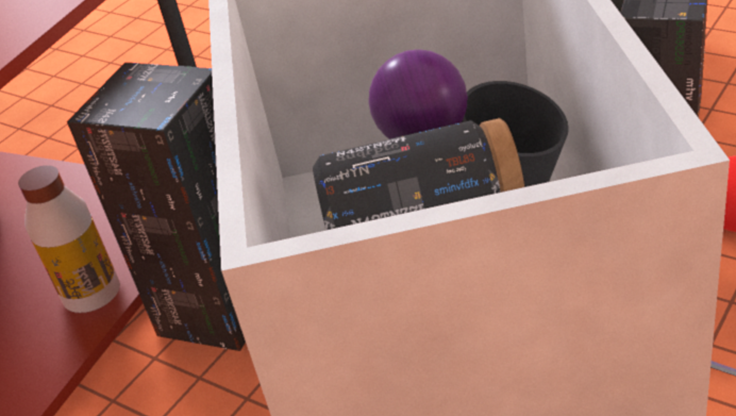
* **the ball @ <416, 94> vs the bottle @ <67, 242> farther:** the bottle
* **the point at <656, 42> vs the jar @ <416, 172> farther:** the point at <656, 42>
* **the point at <663, 323> vs the point at <531, 17> farther:** the point at <531, 17>
* **the box @ <163, 194> vs the point at <295, 22> farther:** the point at <295, 22>
* **the point at <704, 292> vs the point at <177, 167> farther:** the point at <177, 167>
* **range the jar @ <416, 172> to the bottle @ <67, 242>:** 30.6 centimetres
* **spatial distance the ball @ <416, 94> to the box @ <163, 194>:** 18.1 centimetres
